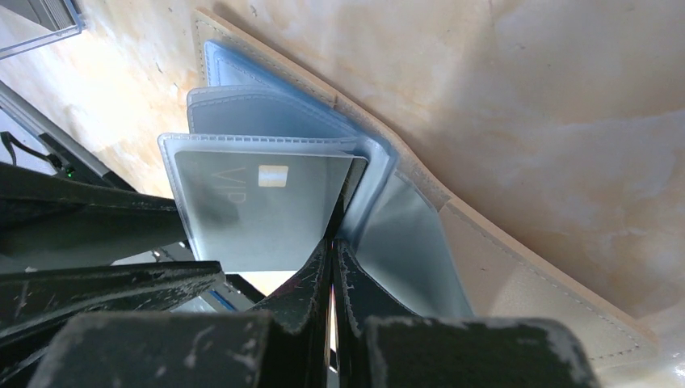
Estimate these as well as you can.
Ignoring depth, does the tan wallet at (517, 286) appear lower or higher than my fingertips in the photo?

lower

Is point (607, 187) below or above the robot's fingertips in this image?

above

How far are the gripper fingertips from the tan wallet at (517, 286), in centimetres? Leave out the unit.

7.4

